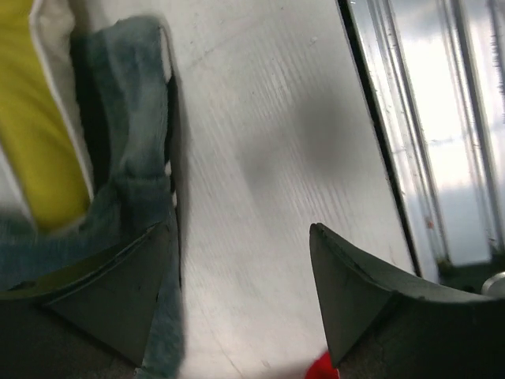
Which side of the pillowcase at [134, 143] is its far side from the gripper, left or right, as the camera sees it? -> left
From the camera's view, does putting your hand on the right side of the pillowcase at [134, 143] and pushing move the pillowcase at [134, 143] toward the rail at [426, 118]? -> no
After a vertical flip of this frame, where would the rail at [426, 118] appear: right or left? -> right
